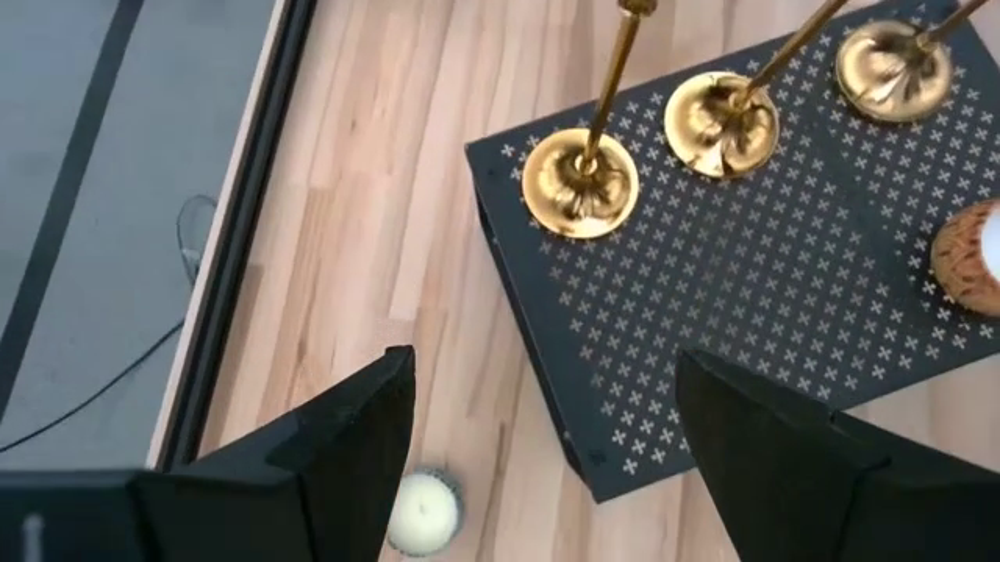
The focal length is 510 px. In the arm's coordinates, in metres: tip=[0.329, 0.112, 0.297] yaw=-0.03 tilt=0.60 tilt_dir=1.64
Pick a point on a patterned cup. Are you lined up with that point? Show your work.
Patterned cup: at (966, 242)
Spot straight below the gripper: (544, 405)
Gap right in the image ≈ 0.215 m
Gap up in the image ≈ 0.075 m
Image right, in the arm's axes = (cos(yaw), sin(yaw)) = (cos(-0.03), sin(-0.03)) = (1.000, -0.030)
Image up, in the arm's axes = (-sin(yaw), cos(yaw)) = (0.030, 1.000)
Move = gap right × image right + gap up × image up = 0.215 × (1.000, -0.030) + 0.075 × (0.030, 1.000) = (0.217, 0.069) m
New position = tip + move = (0.329, 0.112) + (0.217, 0.069) = (0.546, 0.181) m
Distance to move = √(0.217² + 0.069²) = 0.228 m
Lined up (within 0.02 m)? 0.228 ≥ 0.02, so no
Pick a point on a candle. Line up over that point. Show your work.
Candle: at (425, 522)
Spot straight below the gripper: (544, 405)
Gap right in the image ≈ -0.087 m
Gap up in the image ≈ -0.083 m
Image right, in the arm's axes = (cos(yaw), sin(yaw)) = (cos(-0.03), sin(-0.03)) = (1.000, -0.030)
Image up, in the arm's axes = (-sin(yaw), cos(yaw)) = (0.030, 1.000)
Move = gap right × image right + gap up × image up = -0.087 × (1.000, -0.030) + (-0.083) × (0.030, 1.000) = (-0.089, -0.080) m
New position = tip + move = (0.329, 0.112) + (-0.089, -0.080) = (0.240, 0.032) m
Distance to move = √((-0.089)² + (-0.080)²) = 0.120 m
Lined up before moving (within 0.02 m)? 0.120 ≥ 0.02, so no
